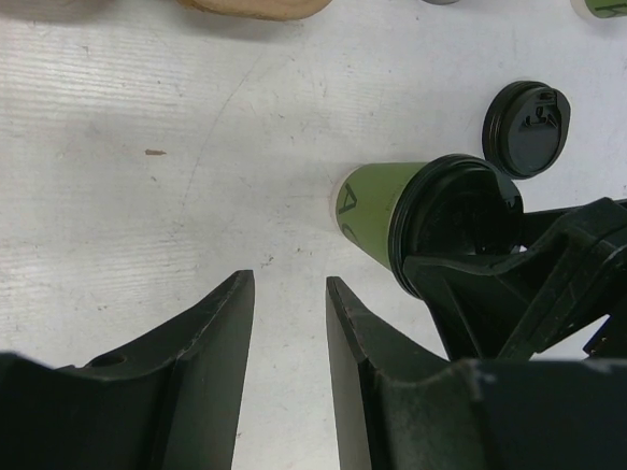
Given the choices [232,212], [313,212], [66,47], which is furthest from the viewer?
[313,212]

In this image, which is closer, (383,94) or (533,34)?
(383,94)

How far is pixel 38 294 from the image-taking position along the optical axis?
0.258m

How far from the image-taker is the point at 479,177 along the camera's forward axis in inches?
9.25

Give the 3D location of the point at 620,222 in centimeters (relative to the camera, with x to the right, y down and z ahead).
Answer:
(9.0, -0.4, 12.5)

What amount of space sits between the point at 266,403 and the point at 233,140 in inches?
8.57

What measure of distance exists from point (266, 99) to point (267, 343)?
188 mm

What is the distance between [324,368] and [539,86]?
31.3 centimetres

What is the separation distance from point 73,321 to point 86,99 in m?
0.141

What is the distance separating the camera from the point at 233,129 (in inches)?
11.29

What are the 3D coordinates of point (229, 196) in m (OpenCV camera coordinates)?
(-0.059, -0.027, 0.297)

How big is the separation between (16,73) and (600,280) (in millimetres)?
288

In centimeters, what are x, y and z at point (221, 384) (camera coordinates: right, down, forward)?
(-2.1, 3.5, 9.7)

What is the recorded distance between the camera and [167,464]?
0.216 feet

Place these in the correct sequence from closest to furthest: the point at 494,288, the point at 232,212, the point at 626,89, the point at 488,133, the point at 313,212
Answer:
the point at 494,288 → the point at 232,212 → the point at 313,212 → the point at 488,133 → the point at 626,89

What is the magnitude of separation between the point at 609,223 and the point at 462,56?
276mm

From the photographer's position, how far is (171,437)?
62 mm

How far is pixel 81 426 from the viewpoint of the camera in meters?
0.043

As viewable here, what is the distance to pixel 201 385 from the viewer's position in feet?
0.259

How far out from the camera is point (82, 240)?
26.2 cm

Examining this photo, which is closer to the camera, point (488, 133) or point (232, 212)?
point (232, 212)

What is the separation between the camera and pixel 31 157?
0.786 ft
